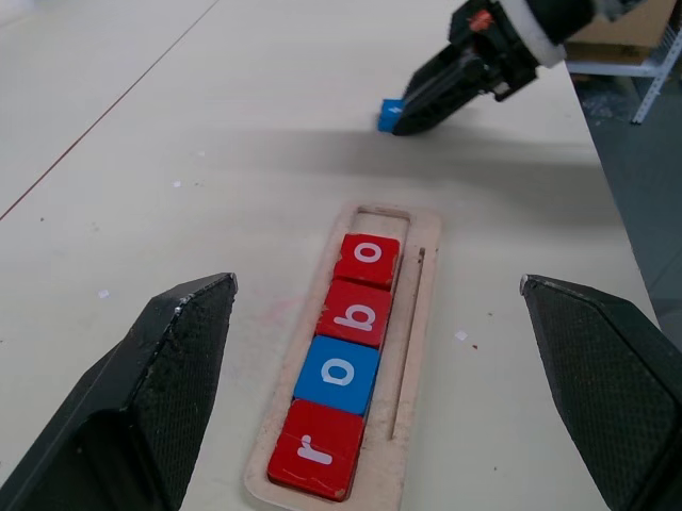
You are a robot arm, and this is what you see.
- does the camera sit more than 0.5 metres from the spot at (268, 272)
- No
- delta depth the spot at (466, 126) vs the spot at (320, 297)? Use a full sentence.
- From the viewpoint, the spot at (466, 126) is farther than the spot at (320, 297) by approximately 0.100 metres.
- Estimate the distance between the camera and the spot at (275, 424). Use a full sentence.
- In this image, the depth of the spot at (275, 424) is roughly 0.172 metres.
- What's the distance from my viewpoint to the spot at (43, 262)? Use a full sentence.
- The camera is separated from the spot at (43, 262) by 0.232 metres.
